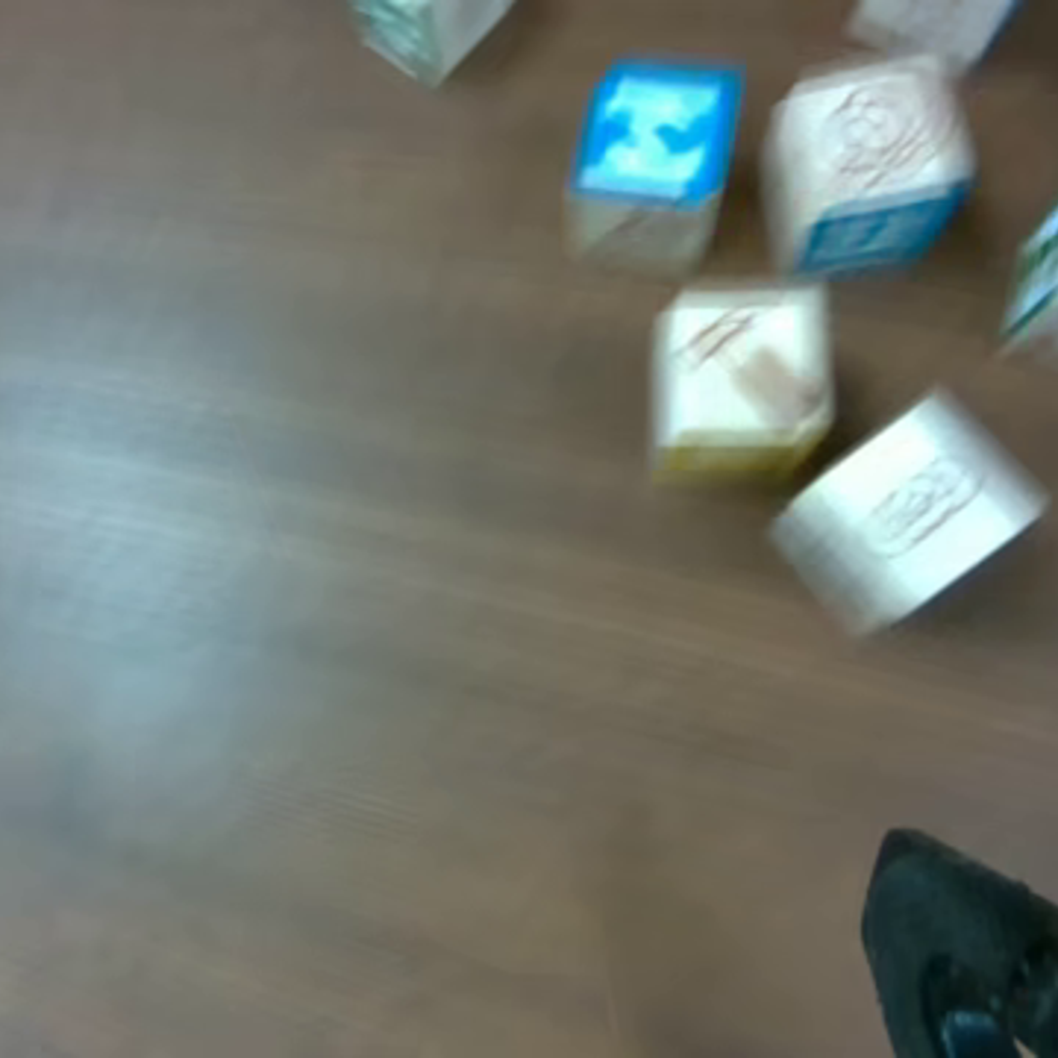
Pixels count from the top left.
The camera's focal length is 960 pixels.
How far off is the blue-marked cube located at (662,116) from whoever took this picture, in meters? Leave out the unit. 0.208
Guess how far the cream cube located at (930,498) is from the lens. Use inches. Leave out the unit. 7.2
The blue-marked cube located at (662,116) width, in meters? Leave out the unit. 0.032
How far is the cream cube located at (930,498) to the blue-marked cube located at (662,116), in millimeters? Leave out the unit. 99
